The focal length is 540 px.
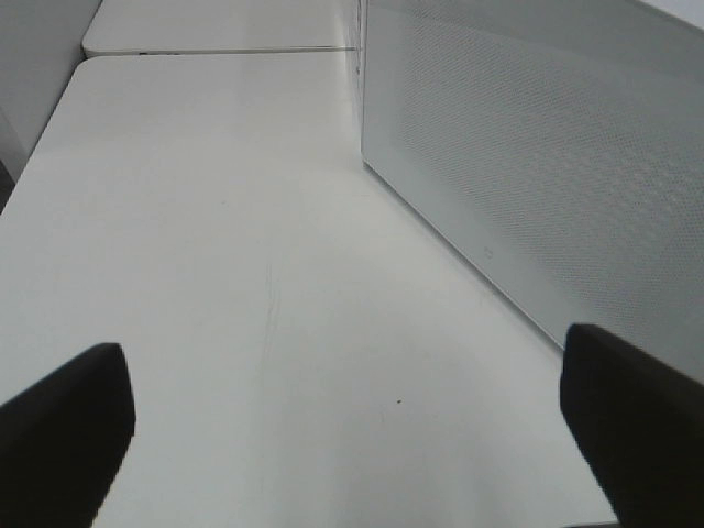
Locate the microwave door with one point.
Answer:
[528,166]

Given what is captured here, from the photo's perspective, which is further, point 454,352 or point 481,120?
point 454,352

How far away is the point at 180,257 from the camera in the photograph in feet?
1.552

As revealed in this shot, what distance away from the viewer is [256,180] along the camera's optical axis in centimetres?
53.6

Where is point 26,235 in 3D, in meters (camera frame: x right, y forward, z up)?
(-0.289, 0.491, 0.004)

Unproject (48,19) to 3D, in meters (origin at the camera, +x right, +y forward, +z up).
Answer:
(-0.335, 0.609, 0.246)

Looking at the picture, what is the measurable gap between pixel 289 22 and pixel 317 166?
0.945 ft

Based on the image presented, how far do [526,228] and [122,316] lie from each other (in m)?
0.316

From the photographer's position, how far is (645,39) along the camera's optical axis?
248 millimetres

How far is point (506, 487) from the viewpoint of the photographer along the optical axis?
1.151ft

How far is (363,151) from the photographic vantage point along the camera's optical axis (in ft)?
1.734

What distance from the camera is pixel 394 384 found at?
396 mm

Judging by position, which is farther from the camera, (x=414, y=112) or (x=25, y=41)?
(x=25, y=41)

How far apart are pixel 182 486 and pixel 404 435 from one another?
14.9 centimetres

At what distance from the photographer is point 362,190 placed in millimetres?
526

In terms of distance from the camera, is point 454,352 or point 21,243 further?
point 21,243

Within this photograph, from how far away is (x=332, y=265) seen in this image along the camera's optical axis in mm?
467

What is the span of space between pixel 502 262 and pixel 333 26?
1.474 ft
